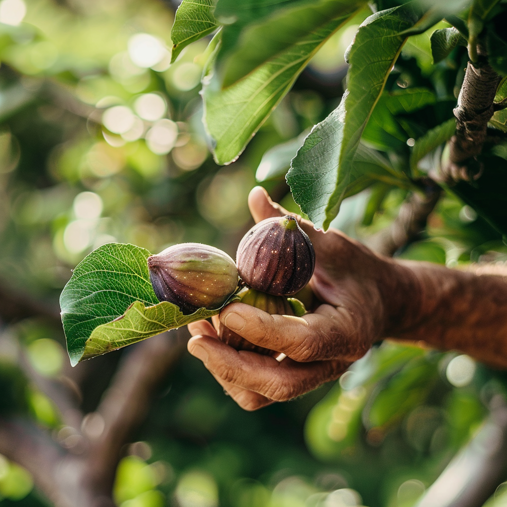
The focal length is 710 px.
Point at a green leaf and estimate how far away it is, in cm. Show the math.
Pixel: (352, 115)
Edge pixels: (307, 214), (401, 5)
Size in the image = sqrt((401 - 307)**2 + (214 - 5)**2) = 229 px
Physical size ~ 12.1 cm
Depth = focal length * physical size / size in the image = 710 * 12.1 / 229 = 37.5 cm
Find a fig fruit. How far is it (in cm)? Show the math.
Pixel: (193, 276)
Edge pixels: (149, 271), (237, 281)
Size in the image = sqrt((237 - 149)**2 + (281 - 271)**2) = 89 px
Physical size ~ 5.4 cm
Depth = focal length * physical size / size in the image = 710 * 5.4 / 89 = 43.1 cm
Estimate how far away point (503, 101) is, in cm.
42.8
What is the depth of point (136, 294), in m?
0.454
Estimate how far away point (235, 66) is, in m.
0.332
